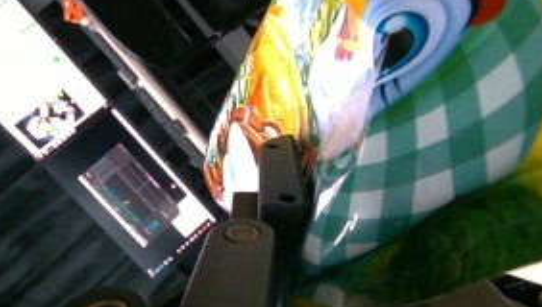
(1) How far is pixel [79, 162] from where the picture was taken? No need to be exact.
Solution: Depth: 1.7 metres.
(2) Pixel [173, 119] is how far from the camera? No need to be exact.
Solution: Looks like 1.5 metres.
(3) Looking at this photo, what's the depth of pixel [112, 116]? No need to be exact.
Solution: The camera is 1.7 metres from pixel [112, 116].
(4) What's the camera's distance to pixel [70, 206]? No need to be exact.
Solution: About 2.1 metres.
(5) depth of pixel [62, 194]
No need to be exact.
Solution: Pixel [62, 194] sits about 2.1 metres away.
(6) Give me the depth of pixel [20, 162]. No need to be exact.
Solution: Approximately 2.0 metres.
